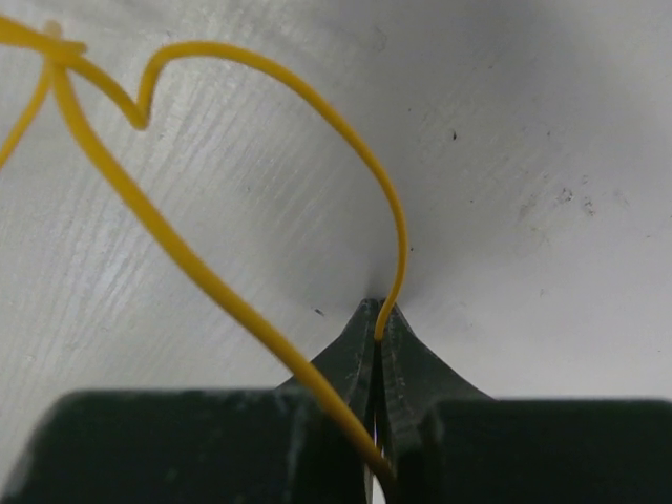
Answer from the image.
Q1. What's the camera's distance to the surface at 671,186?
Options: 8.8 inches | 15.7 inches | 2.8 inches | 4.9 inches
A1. 4.9 inches

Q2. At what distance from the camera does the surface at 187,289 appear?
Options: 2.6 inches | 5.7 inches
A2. 5.7 inches

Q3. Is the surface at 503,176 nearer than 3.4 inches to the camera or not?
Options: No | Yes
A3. No

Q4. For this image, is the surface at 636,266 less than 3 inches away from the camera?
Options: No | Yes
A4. No

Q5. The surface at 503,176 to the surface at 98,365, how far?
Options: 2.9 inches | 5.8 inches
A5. 5.8 inches

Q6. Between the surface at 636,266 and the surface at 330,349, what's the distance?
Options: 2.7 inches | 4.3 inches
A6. 4.3 inches

